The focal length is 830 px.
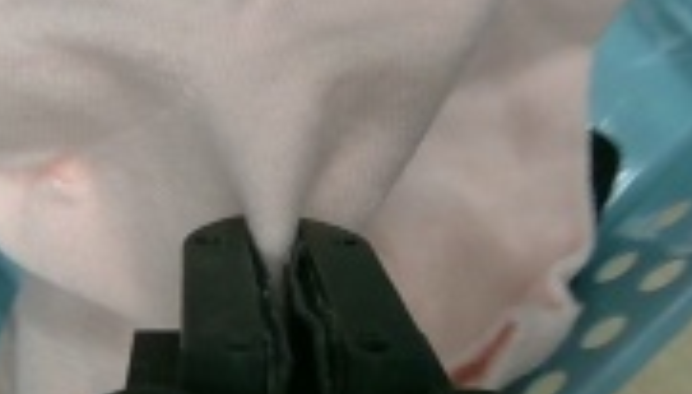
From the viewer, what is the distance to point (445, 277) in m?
0.155

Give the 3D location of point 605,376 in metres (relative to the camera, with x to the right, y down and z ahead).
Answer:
(0.044, 0.031, 0.151)

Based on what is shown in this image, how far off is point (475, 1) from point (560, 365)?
8.3 cm

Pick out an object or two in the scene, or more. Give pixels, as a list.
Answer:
- pink cloth (231, 66)

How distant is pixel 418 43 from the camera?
0.103m

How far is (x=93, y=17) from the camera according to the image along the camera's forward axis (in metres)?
0.098

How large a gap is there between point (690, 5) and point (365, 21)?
0.426 feet

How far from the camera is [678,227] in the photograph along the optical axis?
0.576 ft

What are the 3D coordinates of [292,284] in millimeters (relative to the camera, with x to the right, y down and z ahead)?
(-6, 10, 95)

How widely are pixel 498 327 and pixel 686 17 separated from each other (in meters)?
0.099

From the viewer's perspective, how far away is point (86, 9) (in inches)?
3.86

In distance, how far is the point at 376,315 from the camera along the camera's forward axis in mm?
84

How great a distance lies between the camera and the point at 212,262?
9.4 cm

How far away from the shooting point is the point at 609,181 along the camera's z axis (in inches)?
7.17
